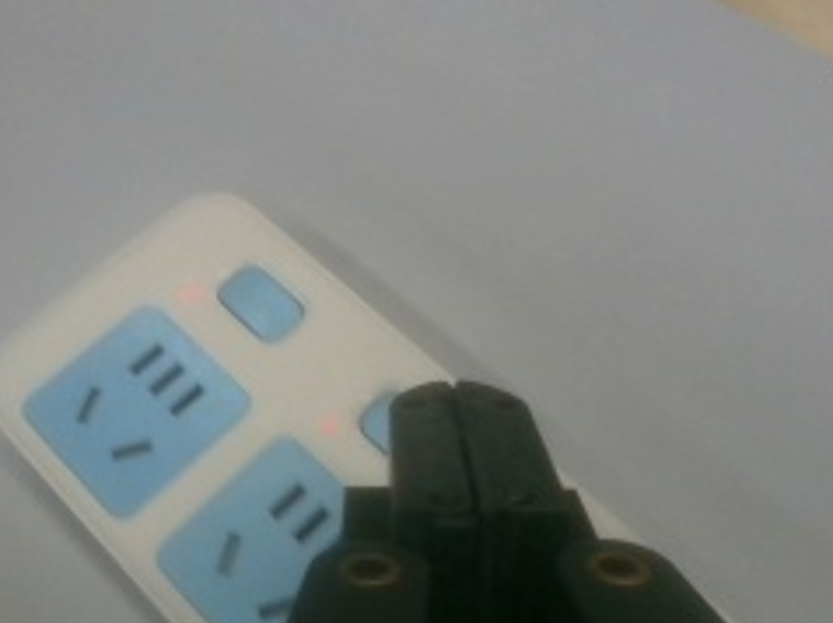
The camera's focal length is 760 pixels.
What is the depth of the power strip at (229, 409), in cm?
15.0
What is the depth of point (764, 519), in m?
0.17
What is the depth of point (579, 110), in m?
0.22
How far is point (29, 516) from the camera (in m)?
0.17
